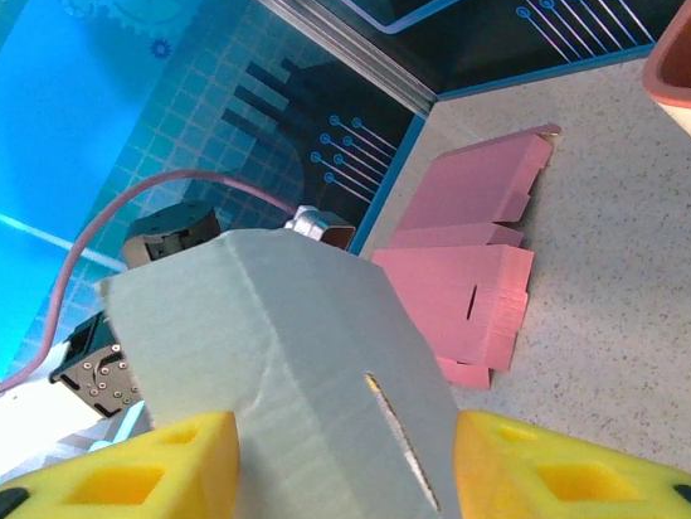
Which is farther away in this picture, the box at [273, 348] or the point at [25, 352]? The point at [25, 352]
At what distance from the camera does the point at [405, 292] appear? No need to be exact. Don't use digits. Sixty-three centimetres
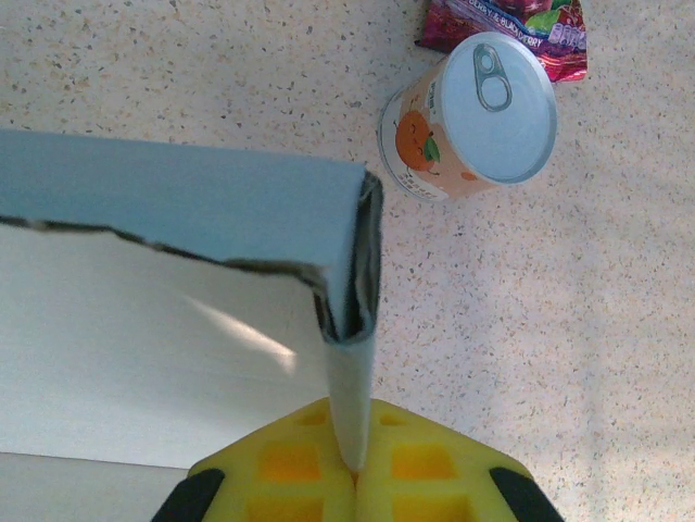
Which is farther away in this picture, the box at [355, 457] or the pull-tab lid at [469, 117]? The pull-tab lid
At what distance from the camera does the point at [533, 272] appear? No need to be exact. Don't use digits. Thirty centimetres
